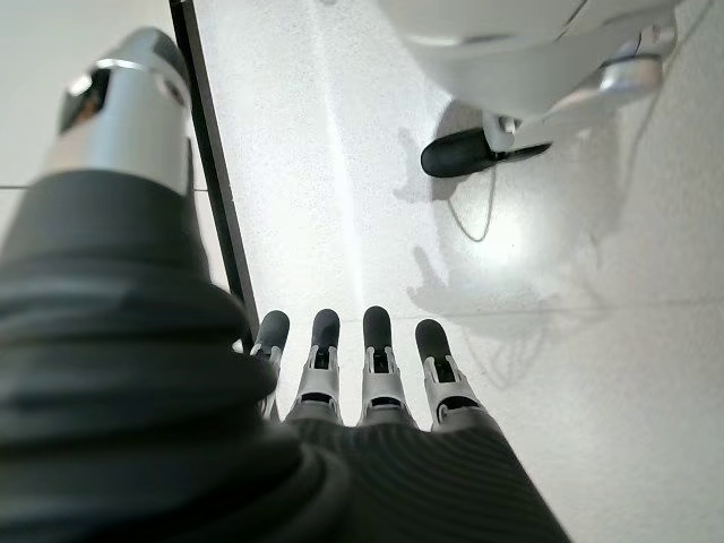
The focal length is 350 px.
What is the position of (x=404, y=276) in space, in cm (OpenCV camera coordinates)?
(11.9, 4.7, 64.1)

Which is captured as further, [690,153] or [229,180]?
[229,180]

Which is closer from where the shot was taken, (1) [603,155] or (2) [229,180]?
(1) [603,155]

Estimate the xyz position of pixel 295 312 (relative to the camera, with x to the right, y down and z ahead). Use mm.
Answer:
(-90, 129, 729)

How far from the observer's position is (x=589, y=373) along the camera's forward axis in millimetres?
570

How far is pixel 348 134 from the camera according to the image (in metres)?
0.638

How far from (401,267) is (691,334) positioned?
1.392ft

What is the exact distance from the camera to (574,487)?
0.597 meters

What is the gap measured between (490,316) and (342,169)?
365mm

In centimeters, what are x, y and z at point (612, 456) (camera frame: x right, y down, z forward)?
(43.3, 32.7, 57.6)

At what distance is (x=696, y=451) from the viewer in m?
0.544

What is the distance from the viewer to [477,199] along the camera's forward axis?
0.582 meters

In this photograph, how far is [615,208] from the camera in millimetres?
528

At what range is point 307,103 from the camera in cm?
65.7

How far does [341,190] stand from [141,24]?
1.398 feet

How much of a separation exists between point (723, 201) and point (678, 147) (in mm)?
96

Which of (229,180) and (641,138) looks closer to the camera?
(641,138)

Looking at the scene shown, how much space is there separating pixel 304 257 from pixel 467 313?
31.9 centimetres

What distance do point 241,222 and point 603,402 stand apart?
71.0cm

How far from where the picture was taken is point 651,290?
533 mm

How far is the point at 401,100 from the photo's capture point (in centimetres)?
59.8
